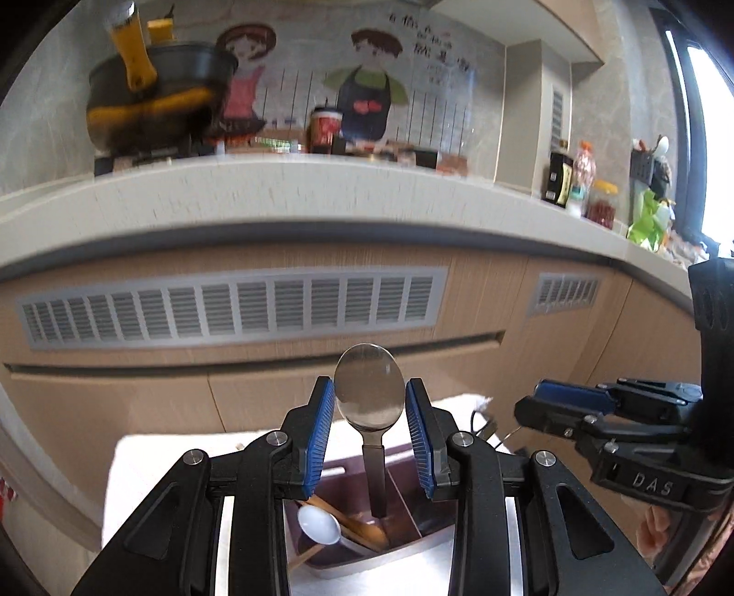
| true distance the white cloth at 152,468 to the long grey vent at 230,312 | 24 centimetres. |
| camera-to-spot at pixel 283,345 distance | 30 centimetres. |
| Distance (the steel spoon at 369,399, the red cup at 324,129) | 71 centimetres. |
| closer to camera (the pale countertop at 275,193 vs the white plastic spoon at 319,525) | The white plastic spoon. |
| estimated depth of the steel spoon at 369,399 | 12 centimetres. |
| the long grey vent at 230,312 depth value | 26 centimetres. |
